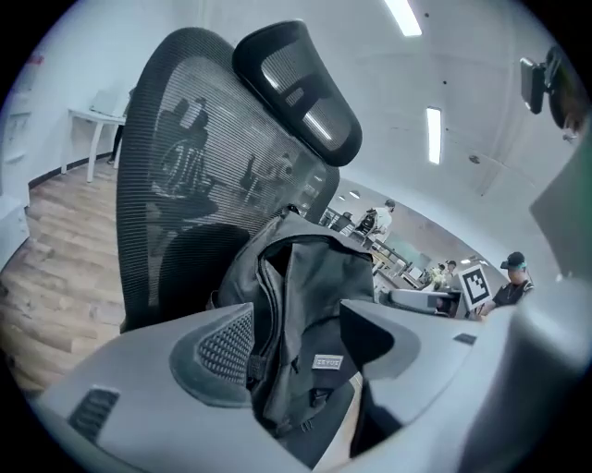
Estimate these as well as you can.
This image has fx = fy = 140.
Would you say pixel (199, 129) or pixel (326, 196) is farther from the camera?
Pixel (326, 196).
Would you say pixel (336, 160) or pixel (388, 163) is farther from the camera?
Pixel (388, 163).
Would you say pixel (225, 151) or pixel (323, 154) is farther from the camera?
Pixel (323, 154).
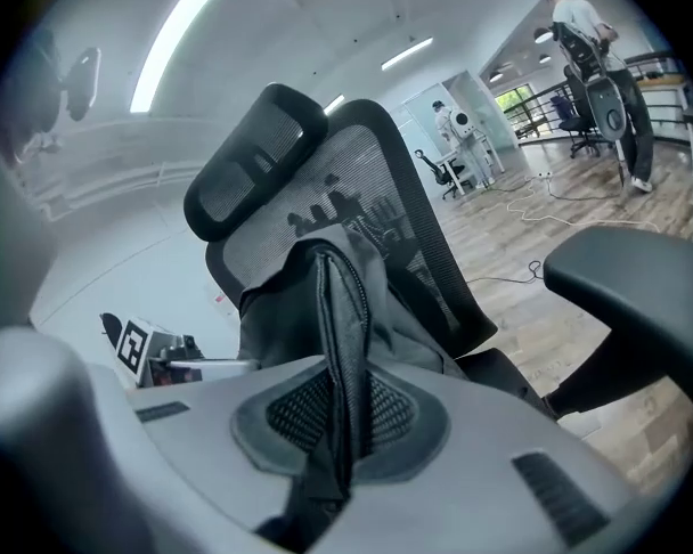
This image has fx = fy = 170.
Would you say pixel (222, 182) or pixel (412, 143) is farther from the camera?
Pixel (412, 143).
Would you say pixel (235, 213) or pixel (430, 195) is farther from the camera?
Pixel (430, 195).
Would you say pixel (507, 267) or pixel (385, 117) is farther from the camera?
Pixel (507, 267).
